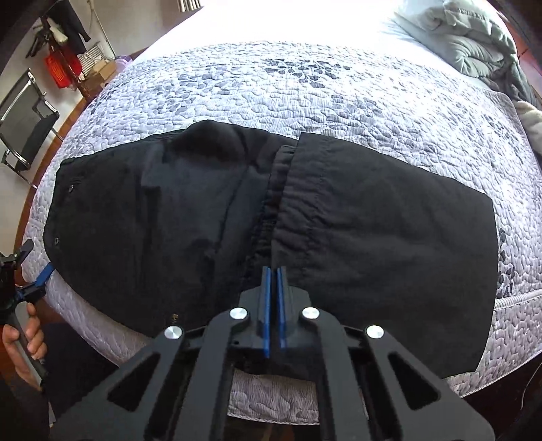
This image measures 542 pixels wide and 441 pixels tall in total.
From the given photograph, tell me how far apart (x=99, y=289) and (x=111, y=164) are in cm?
14.8

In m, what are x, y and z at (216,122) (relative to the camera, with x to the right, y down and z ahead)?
(-0.061, -0.109, 0.205)

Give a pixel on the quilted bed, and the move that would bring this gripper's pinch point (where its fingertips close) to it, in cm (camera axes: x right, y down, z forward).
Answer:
[304,88], offset (5.4, -26.5, 17.1)

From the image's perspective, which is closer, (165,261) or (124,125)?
(165,261)

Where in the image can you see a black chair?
[24, 126]

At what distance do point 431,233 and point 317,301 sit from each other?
0.337 ft

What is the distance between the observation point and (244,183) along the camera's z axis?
0.629 feet

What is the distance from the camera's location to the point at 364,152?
0.159 m

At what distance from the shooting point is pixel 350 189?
142 millimetres

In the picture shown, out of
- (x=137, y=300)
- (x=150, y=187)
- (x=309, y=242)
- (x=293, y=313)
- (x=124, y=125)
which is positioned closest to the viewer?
(x=293, y=313)

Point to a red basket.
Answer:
[57, 69]

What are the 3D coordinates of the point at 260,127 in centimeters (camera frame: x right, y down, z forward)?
(-1.6, -13.0, 26.6)

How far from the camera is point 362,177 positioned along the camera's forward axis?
145mm

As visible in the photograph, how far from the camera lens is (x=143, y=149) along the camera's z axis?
0.677ft

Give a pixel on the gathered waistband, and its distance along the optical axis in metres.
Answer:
(274, 190), 0.157 metres

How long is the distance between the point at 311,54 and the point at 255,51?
0.143m

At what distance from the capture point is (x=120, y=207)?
0.573ft

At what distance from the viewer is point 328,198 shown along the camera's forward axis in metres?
0.141

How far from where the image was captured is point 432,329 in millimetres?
102

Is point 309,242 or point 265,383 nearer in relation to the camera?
point 309,242

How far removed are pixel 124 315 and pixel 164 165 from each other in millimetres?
168
